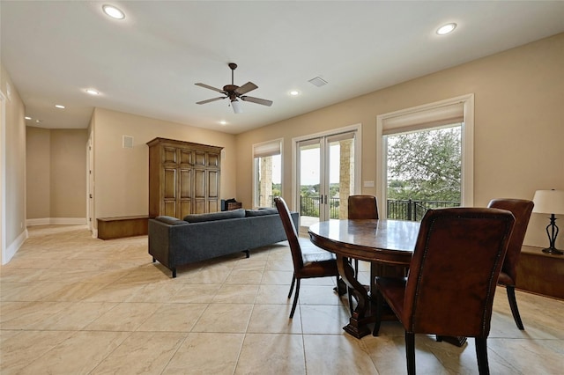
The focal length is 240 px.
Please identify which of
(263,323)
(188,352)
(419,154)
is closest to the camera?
(188,352)

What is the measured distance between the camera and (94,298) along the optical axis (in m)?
2.37

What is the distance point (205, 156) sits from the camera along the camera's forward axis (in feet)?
19.5

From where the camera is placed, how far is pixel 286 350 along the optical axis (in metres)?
1.63

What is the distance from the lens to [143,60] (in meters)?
3.10

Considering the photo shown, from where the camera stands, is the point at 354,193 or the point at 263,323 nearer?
the point at 263,323

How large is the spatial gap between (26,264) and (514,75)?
6846 mm

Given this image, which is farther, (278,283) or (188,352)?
(278,283)

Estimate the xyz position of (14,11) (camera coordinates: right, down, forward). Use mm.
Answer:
(-2567, -1688, 2264)

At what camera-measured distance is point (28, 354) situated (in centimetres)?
158

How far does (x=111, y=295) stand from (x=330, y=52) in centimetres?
369

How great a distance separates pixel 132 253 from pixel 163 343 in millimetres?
2734

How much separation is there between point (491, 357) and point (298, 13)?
3.13m

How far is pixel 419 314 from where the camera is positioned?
1254 mm

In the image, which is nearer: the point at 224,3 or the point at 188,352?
the point at 188,352

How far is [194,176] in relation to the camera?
571cm

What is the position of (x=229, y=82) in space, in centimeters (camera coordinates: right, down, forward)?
(-83, -166, 373)

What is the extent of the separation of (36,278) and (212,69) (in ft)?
11.3

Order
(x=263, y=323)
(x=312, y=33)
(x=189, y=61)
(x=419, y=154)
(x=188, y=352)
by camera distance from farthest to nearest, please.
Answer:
(x=419, y=154) → (x=189, y=61) → (x=312, y=33) → (x=263, y=323) → (x=188, y=352)

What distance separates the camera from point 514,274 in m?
1.87

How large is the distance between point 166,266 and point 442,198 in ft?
13.1

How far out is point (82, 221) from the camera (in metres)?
7.13

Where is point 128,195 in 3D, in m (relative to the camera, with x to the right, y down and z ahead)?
(-3.51, 0.19, 5.39)
